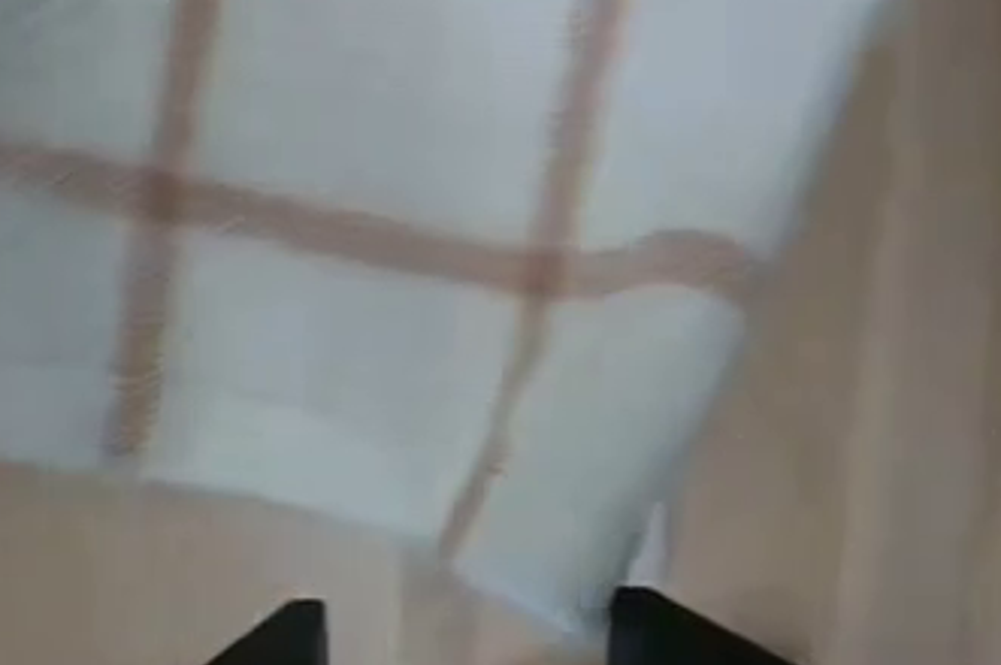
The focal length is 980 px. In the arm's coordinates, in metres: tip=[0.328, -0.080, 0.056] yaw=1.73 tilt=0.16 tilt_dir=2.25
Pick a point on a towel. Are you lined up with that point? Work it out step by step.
Towel: pixel (270, 204)
Where the gripper would land: (404, 469)
Offset right in the picture ~ -0.022 m
Offset up in the picture ~ 0.045 m
Picture right, in the arm's axes = (cos(yaw), sin(yaw)) = (cos(1.73), sin(1.73)) = (-0.159, 0.987)
Picture up, in the arm's axes = (-sin(yaw), cos(yaw)) = (-0.987, -0.159)
Move = offset right * picture right + offset up * picture up = -0.022 * (-0.159, 0.987) + 0.045 * (-0.987, -0.159) = (-0.041, -0.029) m
Goal = tip + move = (0.328, -0.080) + (-0.041, -0.029) = (0.287, -0.109) m
Distance to move = sqrt((-0.041)**2 + (-0.029)**2) = 0.050 m
Lined up (within 0.02 m)? 0.050 >= 0.02, so no
